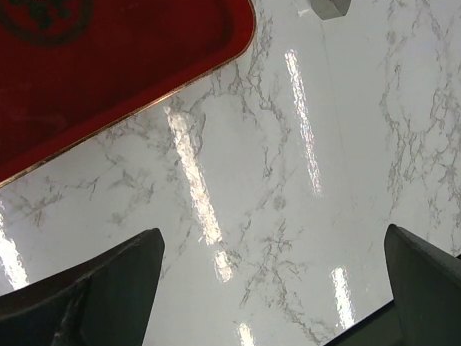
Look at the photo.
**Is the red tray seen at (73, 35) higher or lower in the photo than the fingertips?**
higher

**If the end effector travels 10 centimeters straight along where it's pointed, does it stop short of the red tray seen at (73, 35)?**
yep

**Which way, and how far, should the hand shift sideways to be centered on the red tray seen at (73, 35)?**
left 12.4 centimeters

